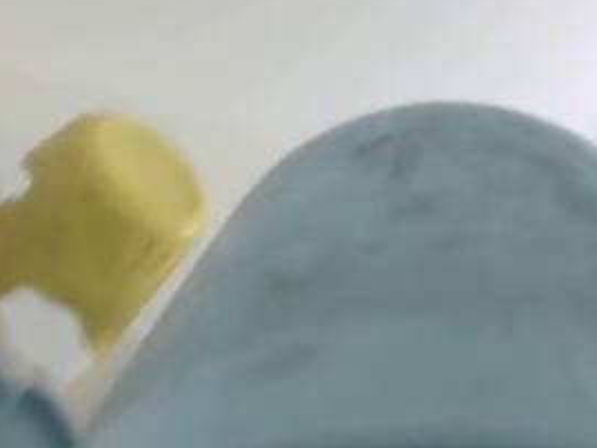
> Is it the spot at pixel column 36, row 364 or the spot at pixel column 54, row 63 that's closer to the camera? Reply in plain English.
Closer: the spot at pixel column 36, row 364
> What's the camera's distance to the spot at pixel column 7, row 74 in inches? Reply in plain English.
About 28.9 in from the camera.
> 7 in — is the spot at pixel column 112, row 278 closer than that to the camera?
no
> Quick one: depth of the spot at pixel column 154, row 154 in inches? Reply in plain English.
The spot at pixel column 154, row 154 sits about 18.5 in away.
> camera to the spot at pixel column 589, row 25 distance pls
Use inches. Reply in plain English.
Approximately 37.2 in.
